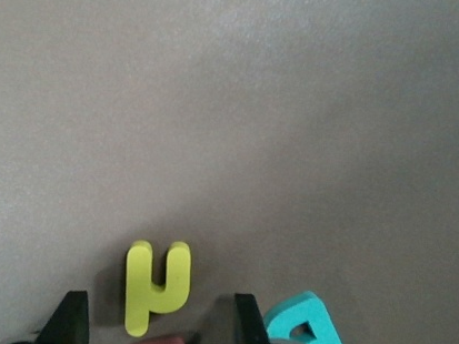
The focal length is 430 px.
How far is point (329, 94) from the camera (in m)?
0.159
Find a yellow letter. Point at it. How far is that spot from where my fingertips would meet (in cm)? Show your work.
Where the fingertips would meet: pixel (159, 327), depth ~ 16.4 cm
Yellow letter: pixel (147, 297), depth ~ 15.6 cm
Ahead = object depth - fingertip depth = 15.6 - 16.4 = -0.8 cm
Right of the fingertips ~ -0.4 cm
Down from the fingertips ~ -1.4 cm
Straight-line distance = sqrt(ahead**2 + right**2 + down**2) = sqrt((-0.8)**2 + (-0.4)**2 + (-1.4)**2) = 1.7 cm
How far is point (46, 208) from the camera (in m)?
0.160
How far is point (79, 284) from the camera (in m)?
0.162
